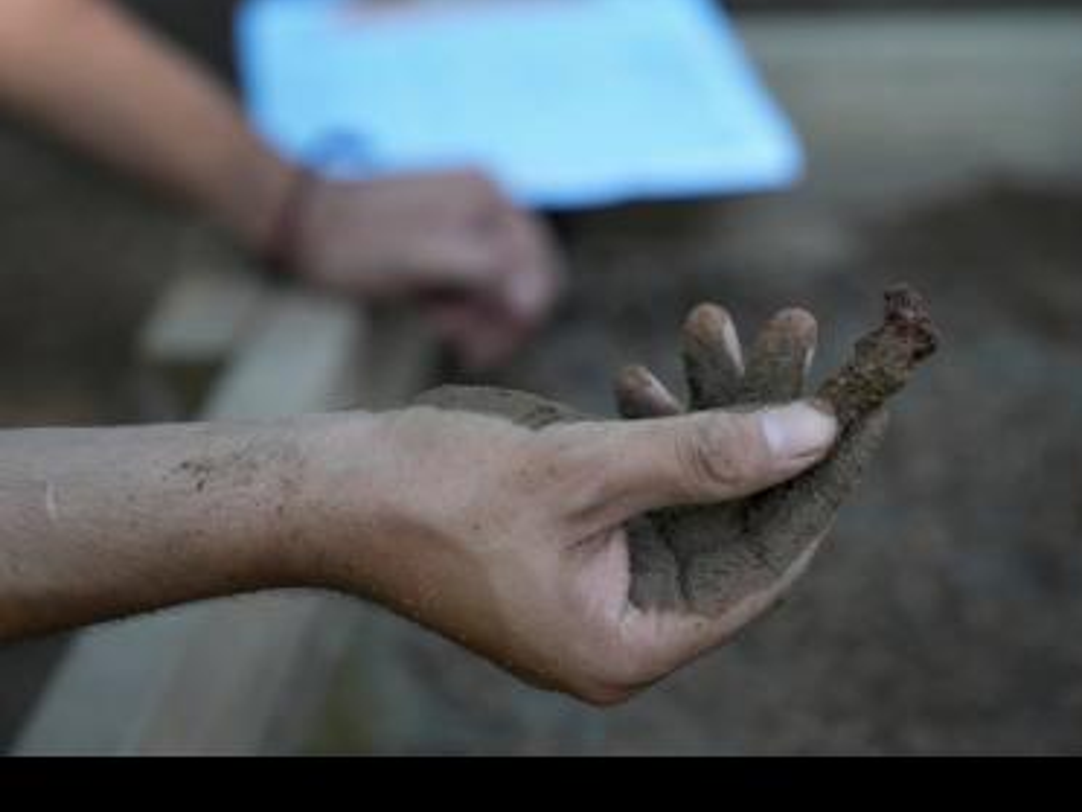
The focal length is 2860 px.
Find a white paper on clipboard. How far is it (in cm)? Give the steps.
Location: (516, 82)
Opposite edges: (242, 59), (778, 106)
Apparent size = √((778 - 242)² + (106 - 59)²) = 538 px
Physical size ≈ 27.3 cm
Depth = focal length · physical size / apparent size = 2860 · 27.3 / 538 = 145.1 cm
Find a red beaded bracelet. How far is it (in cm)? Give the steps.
Location: (289, 222)
Opposite edges: (274, 272), (303, 167)
Apparent size = √((303 - 274)² + (272 - 167)²) = 109 px
Physical size ≈ 4.9 cm
Depth = focal length · physical size / apparent size = 2860 · 4.9 / 109 = 128.6 cm
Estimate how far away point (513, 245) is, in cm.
130.7
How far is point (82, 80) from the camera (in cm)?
128.7
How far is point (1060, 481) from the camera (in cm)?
125.7
